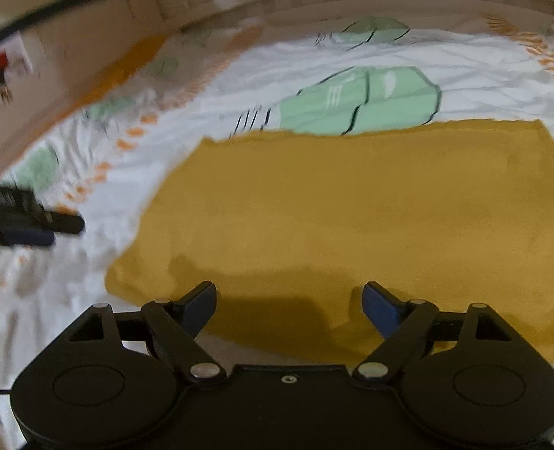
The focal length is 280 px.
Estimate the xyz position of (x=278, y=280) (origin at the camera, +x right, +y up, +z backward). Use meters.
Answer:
(0.001, -0.035, -0.180)

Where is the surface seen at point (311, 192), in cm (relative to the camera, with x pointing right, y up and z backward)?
(2.8, 2.7, -23.1)

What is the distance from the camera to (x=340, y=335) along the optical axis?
5.56 inches

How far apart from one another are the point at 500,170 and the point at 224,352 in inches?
9.45

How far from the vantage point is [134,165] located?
39.2 centimetres

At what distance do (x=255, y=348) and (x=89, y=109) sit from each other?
29.81 inches

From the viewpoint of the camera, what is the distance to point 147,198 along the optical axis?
0.31 m

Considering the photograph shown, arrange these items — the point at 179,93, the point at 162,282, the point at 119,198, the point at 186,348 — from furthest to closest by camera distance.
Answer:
the point at 179,93 > the point at 119,198 > the point at 162,282 > the point at 186,348

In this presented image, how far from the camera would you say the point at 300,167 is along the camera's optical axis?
26.1 centimetres

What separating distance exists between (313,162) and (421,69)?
264mm

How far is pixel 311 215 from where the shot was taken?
212 mm

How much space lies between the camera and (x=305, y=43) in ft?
2.15

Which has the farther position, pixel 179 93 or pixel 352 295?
pixel 179 93

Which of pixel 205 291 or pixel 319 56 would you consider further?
pixel 319 56

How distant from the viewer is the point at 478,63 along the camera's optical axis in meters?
0.34

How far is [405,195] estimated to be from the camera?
0.641 ft

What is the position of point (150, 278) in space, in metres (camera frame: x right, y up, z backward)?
(-0.102, -0.043, -0.211)

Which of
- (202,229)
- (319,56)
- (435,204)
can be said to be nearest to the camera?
(435,204)

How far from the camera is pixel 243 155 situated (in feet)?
1.01

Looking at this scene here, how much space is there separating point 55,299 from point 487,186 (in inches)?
16.34

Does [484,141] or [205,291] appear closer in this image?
[205,291]

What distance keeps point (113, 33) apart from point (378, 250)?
1262 millimetres

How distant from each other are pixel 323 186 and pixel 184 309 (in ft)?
0.54
